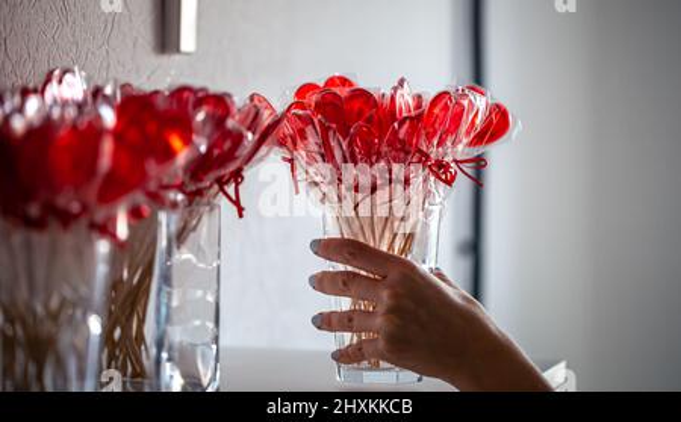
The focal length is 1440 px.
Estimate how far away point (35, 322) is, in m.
0.96
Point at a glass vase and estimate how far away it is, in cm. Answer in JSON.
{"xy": [188, 298], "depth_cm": 111.3}
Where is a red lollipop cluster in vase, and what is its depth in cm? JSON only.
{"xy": [385, 173], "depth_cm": 129.3}
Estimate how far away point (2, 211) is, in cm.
91.7
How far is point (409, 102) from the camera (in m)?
1.30
